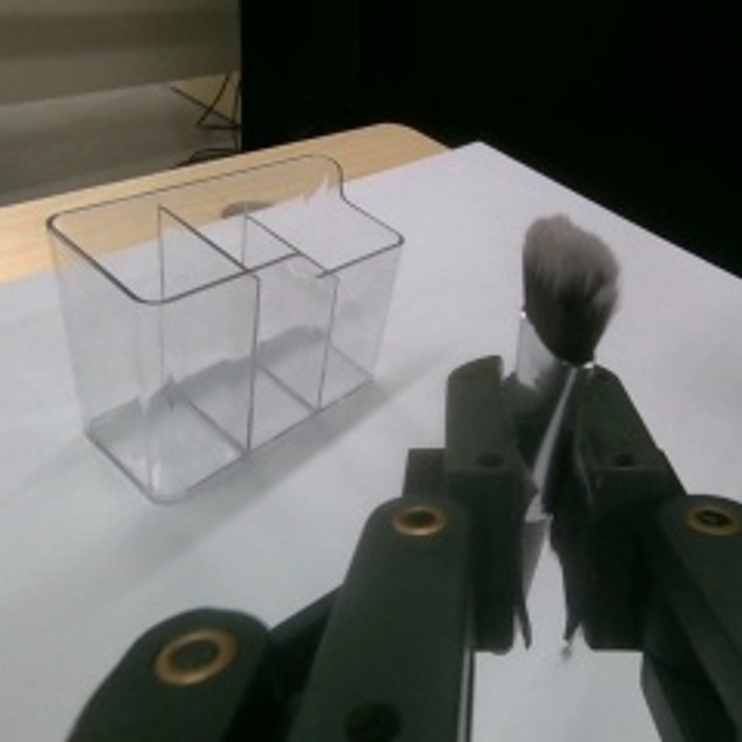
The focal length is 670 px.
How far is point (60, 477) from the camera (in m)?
0.264
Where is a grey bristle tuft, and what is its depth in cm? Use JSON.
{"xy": [570, 319], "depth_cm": 8.1}
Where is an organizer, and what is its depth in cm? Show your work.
Position in the image: (279, 316)
Endpoints: (76, 366), (392, 292)
Size in the image = √((392 - 76)² + (366 - 292)²) = 325 px
Physical size ≈ 13.1 cm
Depth = focal length · physical size / size in the image = 670 · 13.1 / 325 = 27.0 cm
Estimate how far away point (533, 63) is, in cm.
113.4
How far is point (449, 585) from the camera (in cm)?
6.0
